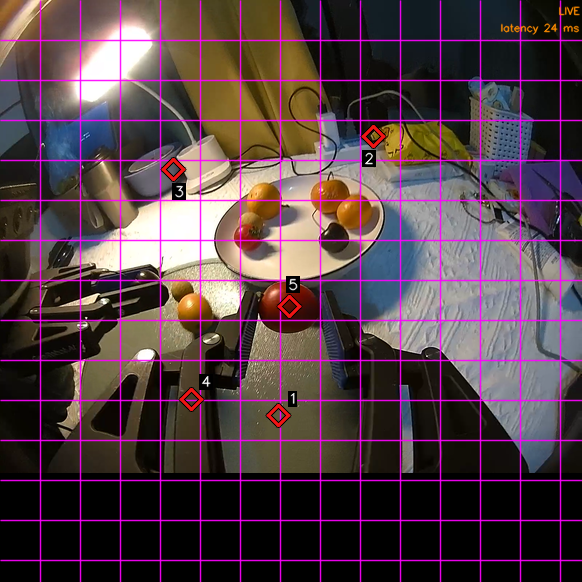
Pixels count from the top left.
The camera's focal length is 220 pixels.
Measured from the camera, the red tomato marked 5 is 0.110 m away.
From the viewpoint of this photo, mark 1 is 0.117 m away.
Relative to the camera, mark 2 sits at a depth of 0.313 m.
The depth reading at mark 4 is 0.047 m.
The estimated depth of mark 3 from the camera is 0.418 m.
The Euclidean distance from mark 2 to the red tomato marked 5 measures 0.314 m.
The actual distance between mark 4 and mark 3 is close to 0.471 m.
